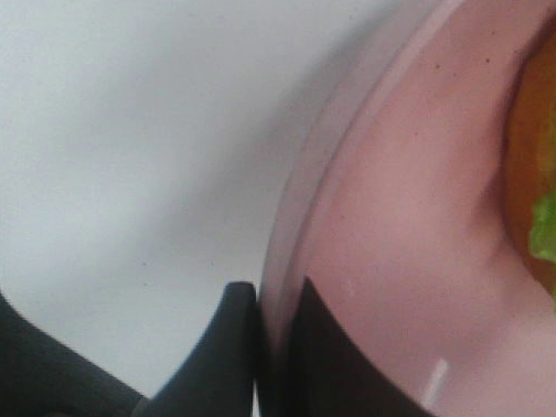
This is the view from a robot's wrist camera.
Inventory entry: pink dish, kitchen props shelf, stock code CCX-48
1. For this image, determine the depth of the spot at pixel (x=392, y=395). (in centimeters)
7.6 centimetres
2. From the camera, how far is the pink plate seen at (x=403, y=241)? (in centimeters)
13.9 centimetres
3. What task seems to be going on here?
The robot seems to be gripping a pink dish by its edge, perhaps to move it.
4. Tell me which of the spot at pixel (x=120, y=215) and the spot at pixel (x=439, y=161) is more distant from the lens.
the spot at pixel (x=120, y=215)
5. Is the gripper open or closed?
Closed, or nearly closed
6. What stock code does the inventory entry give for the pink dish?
CCX-48
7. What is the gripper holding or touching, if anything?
It is at the rim of a pink dish that looks like a plate or bowl.
